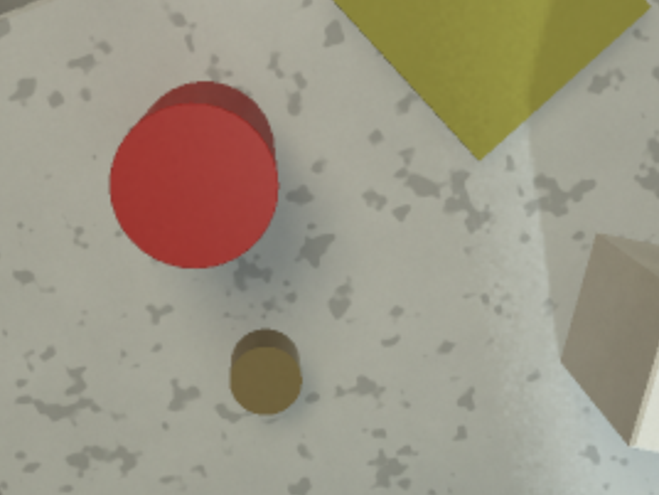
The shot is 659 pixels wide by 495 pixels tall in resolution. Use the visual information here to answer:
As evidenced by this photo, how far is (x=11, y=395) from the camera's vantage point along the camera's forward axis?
308 millimetres

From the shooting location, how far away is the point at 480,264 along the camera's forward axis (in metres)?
0.308

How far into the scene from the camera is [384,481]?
325 millimetres

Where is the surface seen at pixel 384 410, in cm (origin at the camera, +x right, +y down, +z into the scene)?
(1.7, 5.1, 31.8)

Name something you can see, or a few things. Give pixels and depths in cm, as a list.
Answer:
- cylinder (197,176): 23.9 cm
- cap (266,373): 29.6 cm

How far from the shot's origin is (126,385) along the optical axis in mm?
310

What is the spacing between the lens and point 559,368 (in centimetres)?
31.9

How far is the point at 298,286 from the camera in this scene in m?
0.306

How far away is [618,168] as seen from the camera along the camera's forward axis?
0.304 metres

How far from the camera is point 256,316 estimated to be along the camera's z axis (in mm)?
308

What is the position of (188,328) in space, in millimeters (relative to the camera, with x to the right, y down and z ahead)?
(-44, 25, 307)

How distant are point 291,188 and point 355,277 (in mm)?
34
